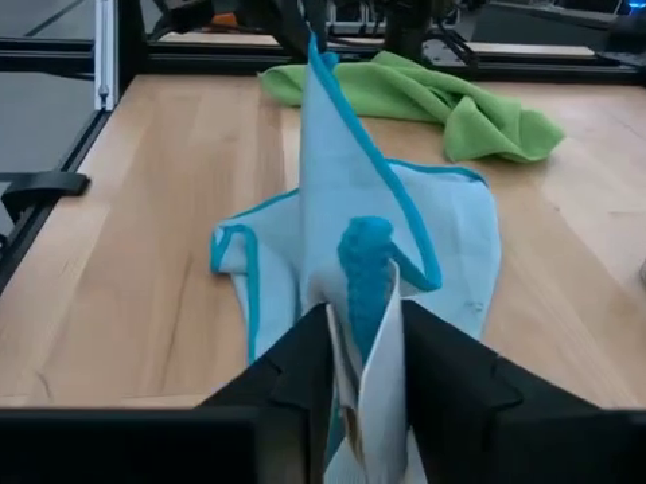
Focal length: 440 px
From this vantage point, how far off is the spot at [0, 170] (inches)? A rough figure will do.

Maybe 69 in.

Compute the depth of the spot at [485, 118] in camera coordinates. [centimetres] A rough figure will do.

Approximately 43 cm.

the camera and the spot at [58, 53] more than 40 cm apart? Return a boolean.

true

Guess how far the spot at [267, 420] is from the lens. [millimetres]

Looks like 37 mm.

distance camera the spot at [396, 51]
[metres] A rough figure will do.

Maybe 0.58 m.

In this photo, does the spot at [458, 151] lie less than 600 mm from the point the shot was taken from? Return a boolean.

true

